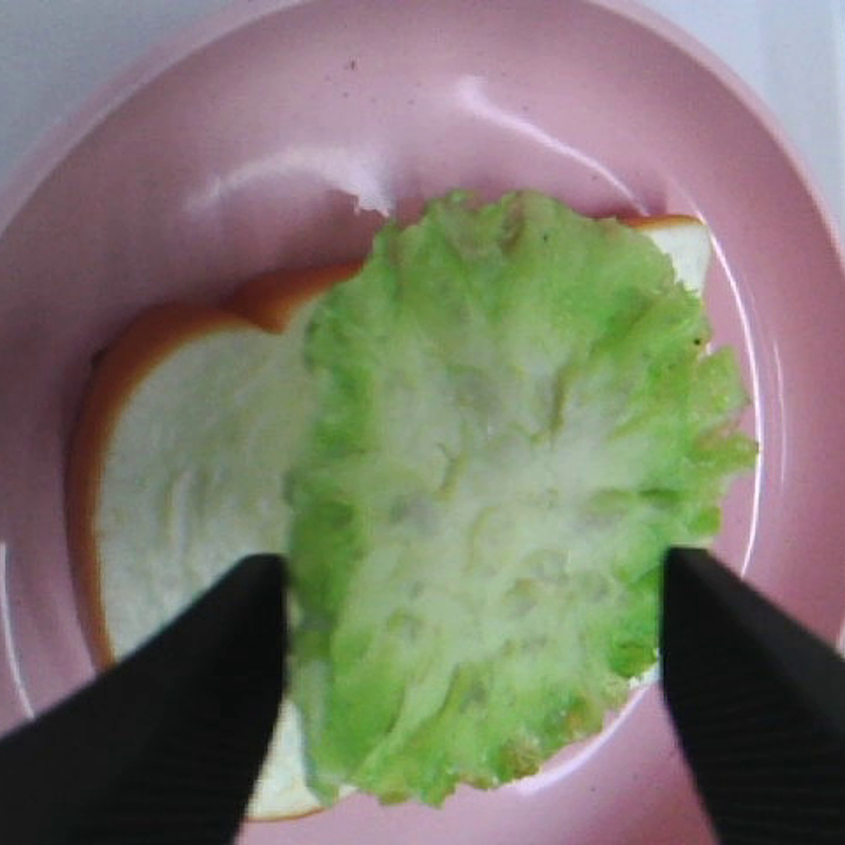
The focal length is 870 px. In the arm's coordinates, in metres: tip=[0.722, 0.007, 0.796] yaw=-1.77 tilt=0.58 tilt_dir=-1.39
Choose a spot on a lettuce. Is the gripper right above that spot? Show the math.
Lettuce: at (509, 511)
Going straight down, the gripper lands at: (363, 540)
Error right in the picture ≈ 0.031 m
Error up in the picture ≈ 0.000 m
Picture right, in the arm's axes = (cos(yaw), sin(yaw)) = (cos(-1.77), sin(-1.77)) = (-0.198, -0.980)
Picture up, in the arm's axes = (-sin(yaw), cos(yaw)) = (0.980, -0.198)
Move = error right × picture right + error up × picture up = 0.031 × (-0.198, -0.980) + 0.000 × (0.980, -0.198) = (-0.006, -0.030) m
New position = tip + move = (0.722, 0.007) + (-0.006, -0.030) = (0.716, -0.023) m
Distance to move = √((-0.006)² + (-0.030)²) = 0.031 m
Lined up (within 0.02 m)? 0.031 ≥ 0.02, so no
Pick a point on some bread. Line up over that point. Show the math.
Bread: at (176, 495)
Going straight down, the gripper lands at: (363, 540)
Error right in the picture ≈ -0.030 m
Error up in the picture ≈ 0.010 m
Picture right, in the arm's axes = (cos(yaw), sin(yaw)) = (cos(-1.77), sin(-1.77)) = (-0.198, -0.980)
Picture up, in the arm's axes = (-sin(yaw), cos(yaw)) = (0.980, -0.198)
Move = error right × picture right + error up × picture up = -0.030 × (-0.198, -0.980) + 0.010 × (0.980, -0.198) = (0.016, 0.027) m
New position = tip + move = (0.722, 0.007) + (0.016, 0.027) = (0.738, 0.034) m
Distance to move = √(0.016² + 0.027²) = 0.031 m
Lined up before moving (within 0.02 m)? 0.031 ≥ 0.02, so no
